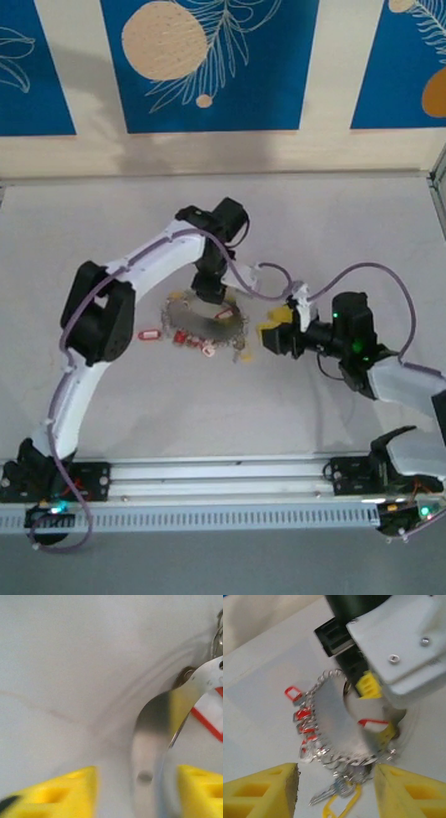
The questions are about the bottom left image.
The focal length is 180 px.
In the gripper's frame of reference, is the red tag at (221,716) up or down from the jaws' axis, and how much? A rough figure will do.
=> up by 2cm
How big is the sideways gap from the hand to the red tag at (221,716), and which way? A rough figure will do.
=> right by 5cm
